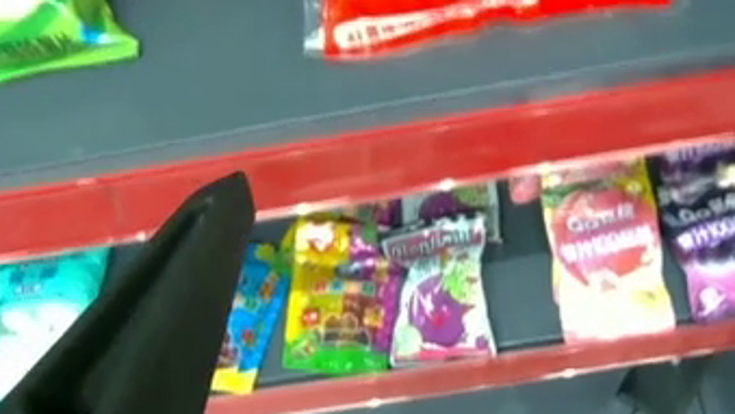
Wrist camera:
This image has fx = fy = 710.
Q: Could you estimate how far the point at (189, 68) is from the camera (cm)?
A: Approximately 39.8 centimetres
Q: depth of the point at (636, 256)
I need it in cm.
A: Approximately 68.9 centimetres
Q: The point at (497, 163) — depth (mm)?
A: Approximately 357 millimetres
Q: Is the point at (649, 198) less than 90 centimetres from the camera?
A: Yes
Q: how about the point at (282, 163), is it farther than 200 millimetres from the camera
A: Yes
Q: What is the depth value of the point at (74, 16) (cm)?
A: Approximately 39.5 centimetres
